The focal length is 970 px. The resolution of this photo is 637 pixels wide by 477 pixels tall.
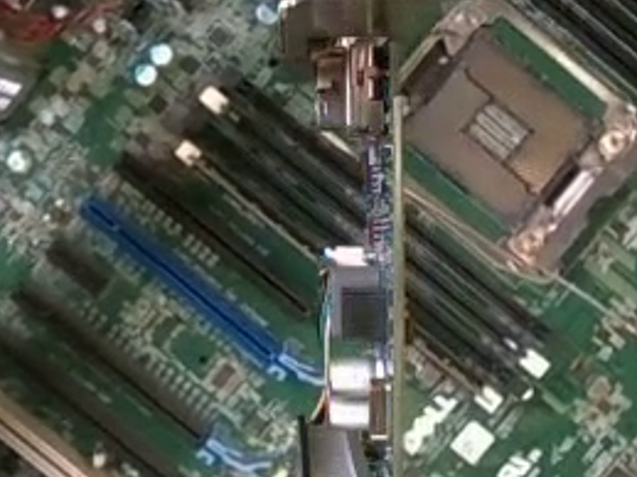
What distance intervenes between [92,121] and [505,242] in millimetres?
158

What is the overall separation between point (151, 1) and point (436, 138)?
0.380ft

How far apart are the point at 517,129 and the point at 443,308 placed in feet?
0.233

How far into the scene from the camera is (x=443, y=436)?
364 millimetres

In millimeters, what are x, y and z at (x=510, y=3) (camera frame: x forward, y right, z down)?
(355, 70, -86)

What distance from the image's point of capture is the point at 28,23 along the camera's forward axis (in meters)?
0.329

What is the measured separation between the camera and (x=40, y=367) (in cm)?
35.7

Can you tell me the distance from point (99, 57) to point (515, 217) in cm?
16.3

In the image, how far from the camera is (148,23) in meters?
0.353

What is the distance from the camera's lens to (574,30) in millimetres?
354

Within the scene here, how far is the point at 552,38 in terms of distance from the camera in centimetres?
35.6

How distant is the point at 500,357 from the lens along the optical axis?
358 millimetres

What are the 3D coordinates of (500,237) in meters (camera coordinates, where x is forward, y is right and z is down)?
(0.359, 0.066, 0.000)

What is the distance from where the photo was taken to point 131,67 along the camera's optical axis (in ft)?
1.163

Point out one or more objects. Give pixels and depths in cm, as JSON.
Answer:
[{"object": "gpu", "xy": [357, 333], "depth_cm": 14.5}]
